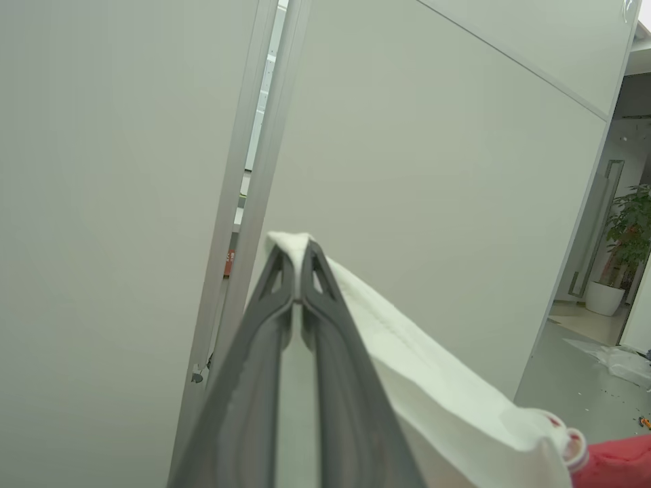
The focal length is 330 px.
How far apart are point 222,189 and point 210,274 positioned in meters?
0.15

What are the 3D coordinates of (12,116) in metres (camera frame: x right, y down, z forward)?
(-0.407, -0.167, 0.370)

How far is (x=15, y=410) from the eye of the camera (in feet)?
1.47

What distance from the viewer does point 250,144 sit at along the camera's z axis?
0.54 m

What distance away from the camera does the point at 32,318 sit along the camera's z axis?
17.01 inches

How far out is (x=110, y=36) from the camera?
405 mm

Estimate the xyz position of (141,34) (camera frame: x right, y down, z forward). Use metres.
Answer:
(-0.257, -0.297, 0.423)

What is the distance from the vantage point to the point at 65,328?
17.99 inches

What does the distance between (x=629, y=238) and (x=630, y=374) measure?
2.09 metres

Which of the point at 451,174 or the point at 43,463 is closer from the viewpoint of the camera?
the point at 43,463

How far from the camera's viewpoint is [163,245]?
1.649 ft

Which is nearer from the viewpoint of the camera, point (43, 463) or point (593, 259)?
point (43, 463)

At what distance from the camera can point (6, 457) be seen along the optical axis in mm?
454

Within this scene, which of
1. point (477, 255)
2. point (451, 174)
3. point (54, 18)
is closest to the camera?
point (54, 18)

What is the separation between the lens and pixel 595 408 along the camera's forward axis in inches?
82.71

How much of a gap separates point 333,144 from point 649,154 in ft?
17.05

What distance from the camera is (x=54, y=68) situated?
382 mm

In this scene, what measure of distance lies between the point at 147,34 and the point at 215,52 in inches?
3.87

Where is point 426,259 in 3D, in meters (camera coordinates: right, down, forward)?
(0.228, 0.035, 0.788)

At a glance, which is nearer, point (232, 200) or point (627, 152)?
point (232, 200)

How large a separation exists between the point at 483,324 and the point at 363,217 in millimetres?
520

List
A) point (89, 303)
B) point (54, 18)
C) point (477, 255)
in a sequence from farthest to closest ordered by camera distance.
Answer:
point (477, 255)
point (89, 303)
point (54, 18)

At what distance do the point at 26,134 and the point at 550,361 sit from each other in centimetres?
328.6
